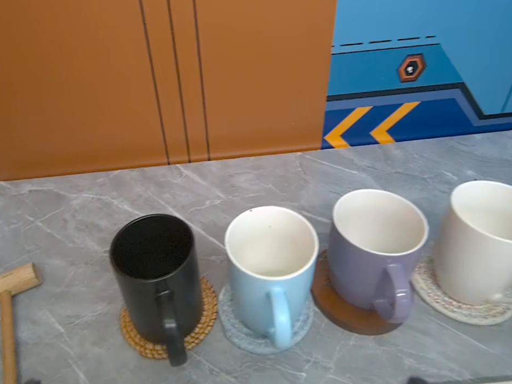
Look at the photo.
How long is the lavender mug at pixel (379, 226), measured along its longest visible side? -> 117 mm
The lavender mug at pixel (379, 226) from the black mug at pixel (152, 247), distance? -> 248 mm
